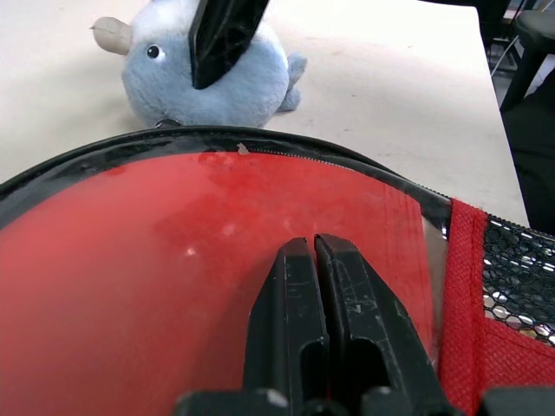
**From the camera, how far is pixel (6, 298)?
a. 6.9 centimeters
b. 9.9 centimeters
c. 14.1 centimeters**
b. 9.9 centimeters

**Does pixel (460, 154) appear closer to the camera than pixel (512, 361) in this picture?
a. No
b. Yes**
a. No

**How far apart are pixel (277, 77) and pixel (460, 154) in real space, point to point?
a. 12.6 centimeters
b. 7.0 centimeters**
a. 12.6 centimeters

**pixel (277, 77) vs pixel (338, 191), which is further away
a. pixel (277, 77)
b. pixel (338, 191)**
a. pixel (277, 77)

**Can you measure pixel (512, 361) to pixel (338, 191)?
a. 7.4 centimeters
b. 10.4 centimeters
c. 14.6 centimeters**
a. 7.4 centimeters

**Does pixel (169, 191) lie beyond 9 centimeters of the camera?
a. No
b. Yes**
b. Yes

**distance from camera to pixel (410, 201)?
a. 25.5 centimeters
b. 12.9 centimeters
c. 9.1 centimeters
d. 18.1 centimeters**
b. 12.9 centimeters

